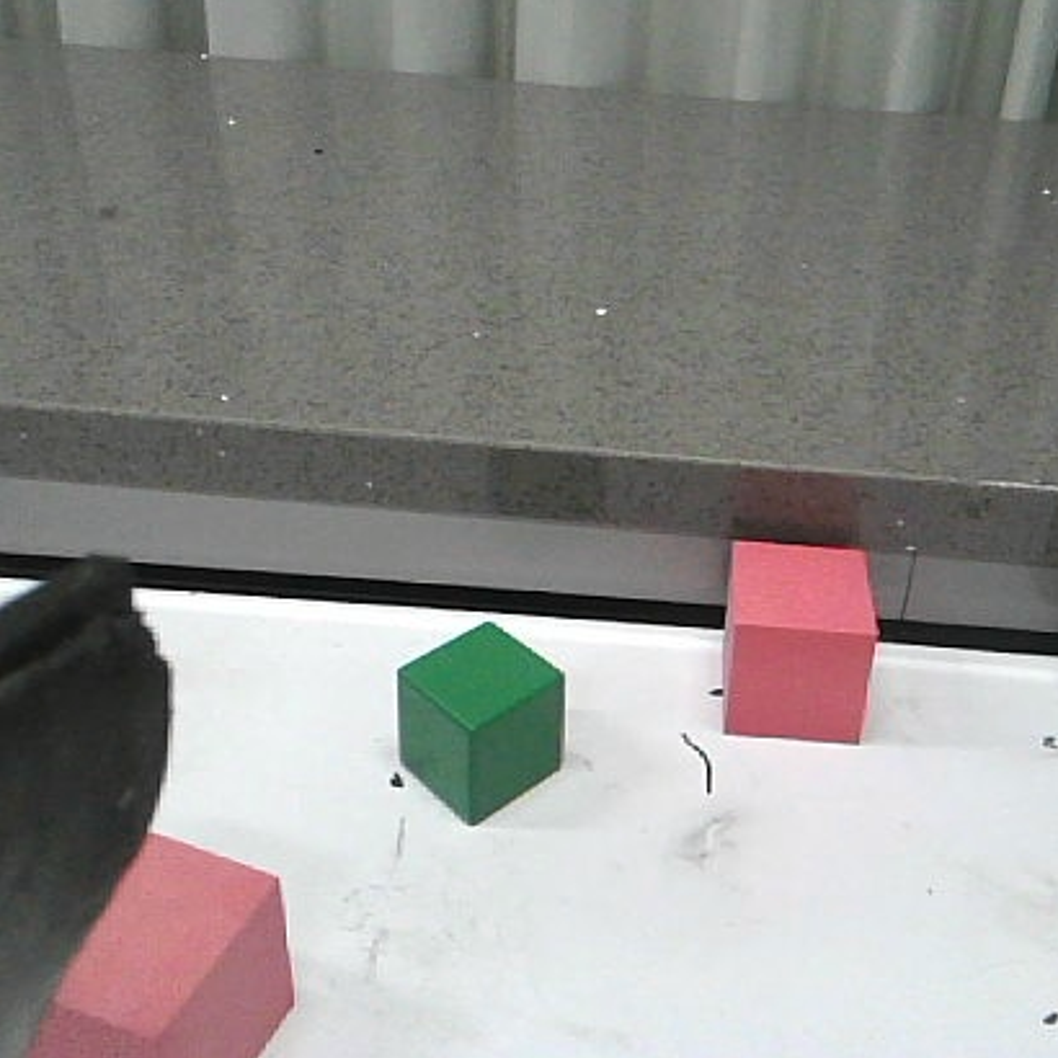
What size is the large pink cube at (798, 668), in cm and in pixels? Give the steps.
Real span ≈ 8.0 cm
Edge pixels: (794, 736), (807, 548)
Span in pixels = √((807 - 794)² + (736 - 548)²) = 188 px
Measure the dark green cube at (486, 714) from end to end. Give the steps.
Real span ≈ 7.1 cm
Edge pixels: (409, 766), (555, 668)
Span in pixels = √((555 - 409)² + (766 - 668)²) = 176 px
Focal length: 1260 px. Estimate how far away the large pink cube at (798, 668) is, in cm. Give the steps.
Depth = focal length × real span / span in pixels = 1260 × 8.0 / 188 = 53.6 cm
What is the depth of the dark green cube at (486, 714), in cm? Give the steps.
Depth = focal length × real span / span in pixels = 1260 × 7.1 / 176 = 50.8 cm
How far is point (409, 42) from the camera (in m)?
1.11
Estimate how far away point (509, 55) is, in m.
1.15
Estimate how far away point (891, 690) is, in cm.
57.5
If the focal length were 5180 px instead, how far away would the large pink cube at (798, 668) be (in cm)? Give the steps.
Depth = focal length × real span / span in pixels = 5180 × 8.0 / 188 = 220.4 cm
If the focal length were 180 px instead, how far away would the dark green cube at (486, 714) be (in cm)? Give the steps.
Depth = focal length × real span / span in pixels = 180 × 7.1 / 176 = 7.3 cm
